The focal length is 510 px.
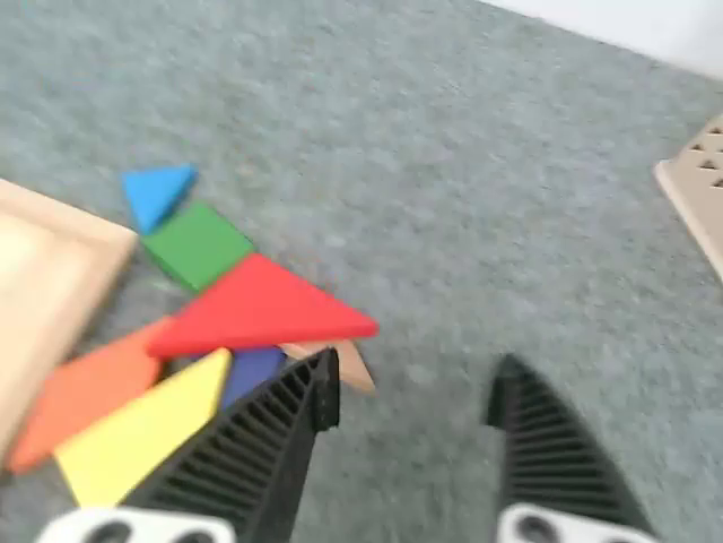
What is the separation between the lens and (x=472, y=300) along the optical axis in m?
0.26

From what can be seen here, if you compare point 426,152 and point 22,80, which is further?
point 426,152

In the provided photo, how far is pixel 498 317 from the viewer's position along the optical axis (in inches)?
10.20

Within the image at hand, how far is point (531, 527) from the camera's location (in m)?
0.07

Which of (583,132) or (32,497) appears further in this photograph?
(583,132)

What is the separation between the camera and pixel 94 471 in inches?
7.04

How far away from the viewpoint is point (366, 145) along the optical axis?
285 millimetres

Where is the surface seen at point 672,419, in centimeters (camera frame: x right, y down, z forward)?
(15.5, 7.6, 26.3)

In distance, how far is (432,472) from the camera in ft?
0.70

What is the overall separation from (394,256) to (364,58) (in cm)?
13.9

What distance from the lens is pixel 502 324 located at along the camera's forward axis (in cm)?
25.8

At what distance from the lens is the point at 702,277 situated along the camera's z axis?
316 mm

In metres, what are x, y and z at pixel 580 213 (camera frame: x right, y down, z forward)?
(0.126, -0.036, 0.310)

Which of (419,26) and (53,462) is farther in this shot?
(419,26)

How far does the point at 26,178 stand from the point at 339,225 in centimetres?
13.8

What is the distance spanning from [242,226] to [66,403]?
10.1 centimetres

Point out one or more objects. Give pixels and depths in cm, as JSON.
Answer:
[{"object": "red triangle", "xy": [259, 306], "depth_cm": 20.9}, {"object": "pale perforated board", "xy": [694, 191], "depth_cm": 33.7}]

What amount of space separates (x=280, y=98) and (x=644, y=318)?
0.24 metres
